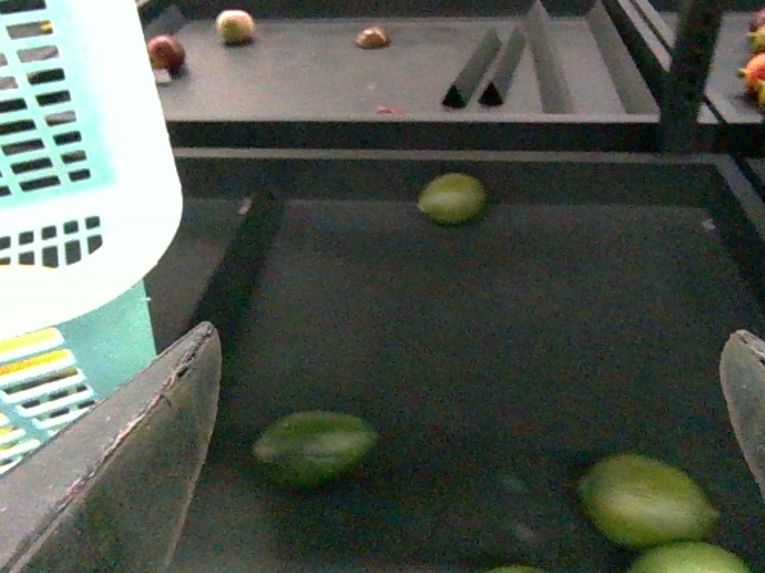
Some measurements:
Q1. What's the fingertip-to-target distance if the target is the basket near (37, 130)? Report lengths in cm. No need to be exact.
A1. 38 centimetres.

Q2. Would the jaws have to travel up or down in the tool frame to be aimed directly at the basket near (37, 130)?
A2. Down.

